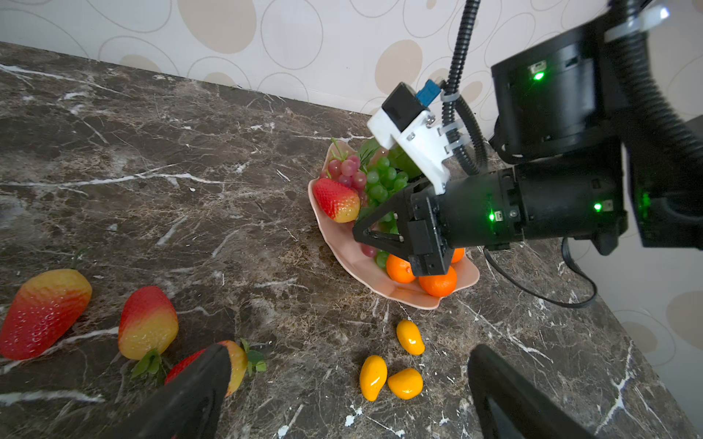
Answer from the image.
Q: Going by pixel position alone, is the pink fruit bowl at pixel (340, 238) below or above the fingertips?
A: In the image, the pink fruit bowl at pixel (340, 238) is above the fingertips.
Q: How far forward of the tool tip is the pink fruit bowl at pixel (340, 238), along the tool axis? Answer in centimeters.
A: Looks like 20.5 cm.
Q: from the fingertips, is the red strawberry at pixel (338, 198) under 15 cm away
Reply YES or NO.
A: NO.
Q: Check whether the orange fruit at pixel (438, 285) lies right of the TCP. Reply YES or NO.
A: YES.
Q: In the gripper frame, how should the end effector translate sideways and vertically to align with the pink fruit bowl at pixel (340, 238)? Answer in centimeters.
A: It's 0.7 cm to the left and 7.2 cm down.
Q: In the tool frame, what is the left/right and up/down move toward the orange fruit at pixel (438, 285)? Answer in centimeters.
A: Aligning the claw with the orange fruit at pixel (438, 285) in the gripper frame takes 10.6 cm to the right and 10.4 cm down.
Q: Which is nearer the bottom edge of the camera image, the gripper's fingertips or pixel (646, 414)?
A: Pixel (646, 414) is nearer the bottom of the camera image than the gripper's fingertips.
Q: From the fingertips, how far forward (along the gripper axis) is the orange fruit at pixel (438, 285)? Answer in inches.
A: Something like 6.3 in.
